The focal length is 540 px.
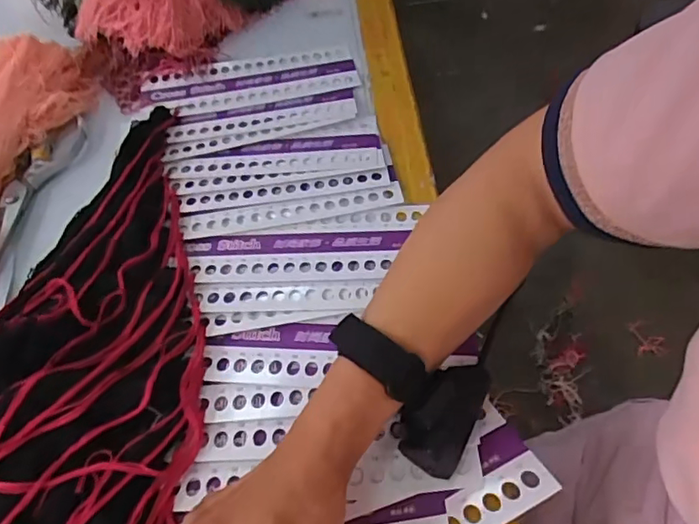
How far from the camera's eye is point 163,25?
24.74 inches

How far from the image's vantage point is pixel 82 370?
0.377m

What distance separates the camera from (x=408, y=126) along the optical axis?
554 millimetres

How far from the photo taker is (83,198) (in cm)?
53.3

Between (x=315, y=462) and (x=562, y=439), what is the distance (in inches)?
10.75

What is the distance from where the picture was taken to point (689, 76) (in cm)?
22.9

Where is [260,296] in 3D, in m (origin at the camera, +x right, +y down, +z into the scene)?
(-0.072, 0.028, 0.441)

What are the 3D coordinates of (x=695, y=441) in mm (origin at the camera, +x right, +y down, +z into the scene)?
(144, 75, 226)

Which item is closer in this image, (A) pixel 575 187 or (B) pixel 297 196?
(A) pixel 575 187

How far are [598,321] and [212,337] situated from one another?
3.133 feet

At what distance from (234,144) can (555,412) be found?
0.814m

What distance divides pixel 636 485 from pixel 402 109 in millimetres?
398

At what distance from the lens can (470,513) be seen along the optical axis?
0.319m

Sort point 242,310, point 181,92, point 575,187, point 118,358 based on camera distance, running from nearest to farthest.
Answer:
point 575,187 < point 118,358 < point 242,310 < point 181,92

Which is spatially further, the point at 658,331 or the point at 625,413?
the point at 658,331

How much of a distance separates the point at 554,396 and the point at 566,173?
2.889ft

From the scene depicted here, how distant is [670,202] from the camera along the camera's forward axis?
0.251m

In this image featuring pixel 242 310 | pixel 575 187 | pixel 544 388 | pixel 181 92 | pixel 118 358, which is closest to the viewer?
pixel 575 187

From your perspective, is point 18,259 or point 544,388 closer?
point 18,259

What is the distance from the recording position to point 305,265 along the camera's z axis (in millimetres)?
456

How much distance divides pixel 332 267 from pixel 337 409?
0.166m

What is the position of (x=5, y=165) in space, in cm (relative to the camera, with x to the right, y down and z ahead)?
(-33.7, -9.5, 53.7)

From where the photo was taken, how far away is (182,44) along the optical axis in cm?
64.5
